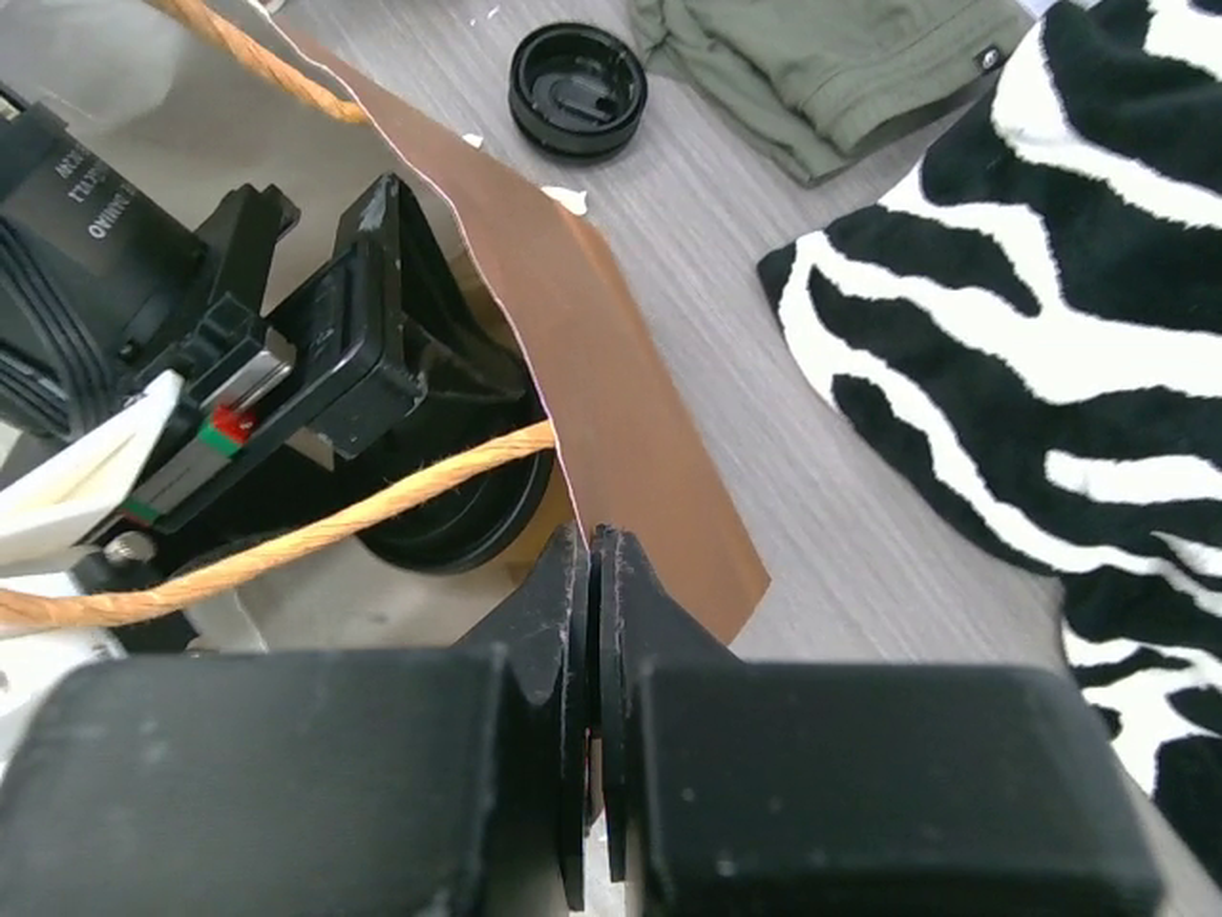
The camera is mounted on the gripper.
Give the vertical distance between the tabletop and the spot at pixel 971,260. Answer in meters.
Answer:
approximately 0.095 meters
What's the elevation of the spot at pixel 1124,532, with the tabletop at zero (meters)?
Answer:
approximately 0.080 meters
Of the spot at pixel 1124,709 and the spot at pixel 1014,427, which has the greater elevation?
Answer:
the spot at pixel 1014,427
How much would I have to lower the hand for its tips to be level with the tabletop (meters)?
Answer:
approximately 0.294 meters
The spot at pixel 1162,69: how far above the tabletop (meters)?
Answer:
approximately 0.175 meters
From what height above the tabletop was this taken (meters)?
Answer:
approximately 0.442 meters
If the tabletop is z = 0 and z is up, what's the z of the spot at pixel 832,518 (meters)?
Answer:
approximately 0.000 meters
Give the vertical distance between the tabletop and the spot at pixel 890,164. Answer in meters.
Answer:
approximately 0.000 meters
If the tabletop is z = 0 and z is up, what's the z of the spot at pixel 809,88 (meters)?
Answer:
approximately 0.036 meters
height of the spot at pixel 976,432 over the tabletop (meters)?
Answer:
approximately 0.052 meters
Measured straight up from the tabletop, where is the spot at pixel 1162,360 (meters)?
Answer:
approximately 0.138 meters
